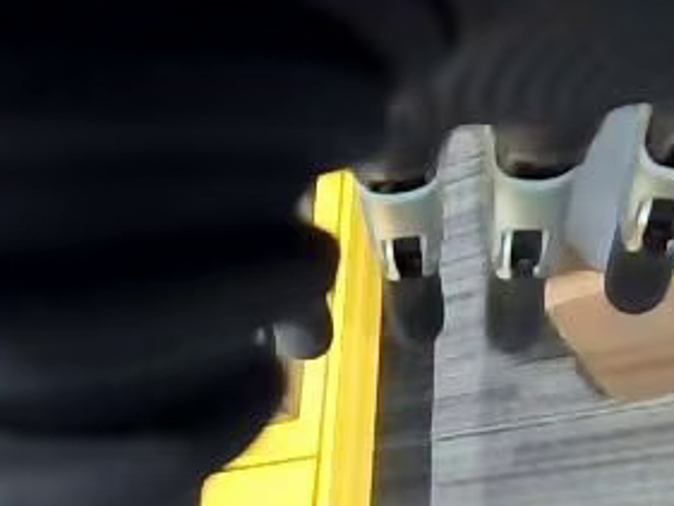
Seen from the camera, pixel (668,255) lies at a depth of 7.3 inches.
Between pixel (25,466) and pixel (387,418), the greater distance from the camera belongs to pixel (387,418).
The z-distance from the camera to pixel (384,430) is 27.9 inches.
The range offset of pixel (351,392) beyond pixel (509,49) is 20.5 inches.
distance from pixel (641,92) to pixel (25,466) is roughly 4.0 inches
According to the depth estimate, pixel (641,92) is 4.6 inches from the camera.
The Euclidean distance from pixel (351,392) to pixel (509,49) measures 21.3 inches.
